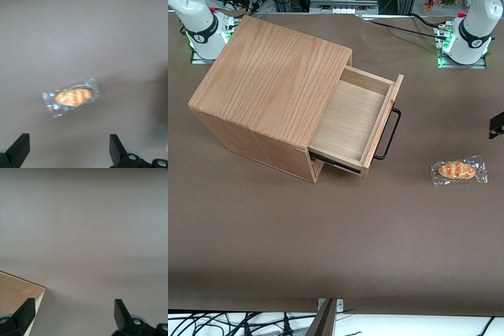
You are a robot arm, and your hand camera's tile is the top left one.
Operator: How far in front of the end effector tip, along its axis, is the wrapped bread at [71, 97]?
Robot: 33.1 cm
